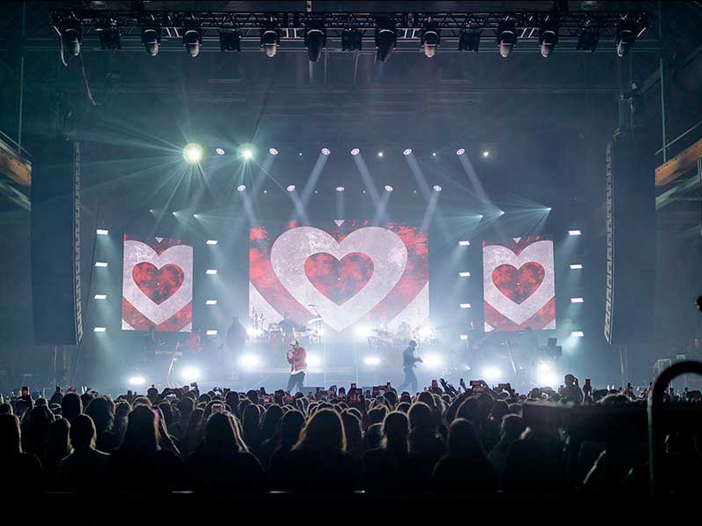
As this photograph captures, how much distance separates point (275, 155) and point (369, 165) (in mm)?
3252

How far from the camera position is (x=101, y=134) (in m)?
20.6

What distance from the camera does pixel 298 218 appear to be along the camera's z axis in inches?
951

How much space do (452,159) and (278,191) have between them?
20.5 ft

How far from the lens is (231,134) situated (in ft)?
69.5

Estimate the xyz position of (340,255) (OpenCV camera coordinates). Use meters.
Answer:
(-0.36, -0.25, 24.09)

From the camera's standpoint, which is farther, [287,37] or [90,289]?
[90,289]

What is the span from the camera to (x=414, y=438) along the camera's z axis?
495cm

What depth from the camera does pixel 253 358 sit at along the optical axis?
22.3 meters

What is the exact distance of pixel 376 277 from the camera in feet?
79.1

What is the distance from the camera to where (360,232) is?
24.2 m

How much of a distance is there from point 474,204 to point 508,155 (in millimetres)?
2272

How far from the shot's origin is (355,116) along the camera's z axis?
2112cm

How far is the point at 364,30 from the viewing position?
14047 millimetres

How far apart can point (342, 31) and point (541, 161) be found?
35.5 ft

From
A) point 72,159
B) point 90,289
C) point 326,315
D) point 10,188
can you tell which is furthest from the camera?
point 326,315

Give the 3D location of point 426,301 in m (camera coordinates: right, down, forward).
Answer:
(2.69, 1.39, 24.12)

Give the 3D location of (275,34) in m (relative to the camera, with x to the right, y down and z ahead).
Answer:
(-1.56, -4.73, 13.90)

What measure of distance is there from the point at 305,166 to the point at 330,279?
411 centimetres

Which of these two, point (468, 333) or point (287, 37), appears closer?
point (287, 37)

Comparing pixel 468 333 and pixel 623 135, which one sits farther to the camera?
pixel 468 333

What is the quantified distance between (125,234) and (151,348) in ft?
13.7

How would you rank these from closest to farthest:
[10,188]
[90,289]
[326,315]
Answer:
1. [10,188]
2. [90,289]
3. [326,315]
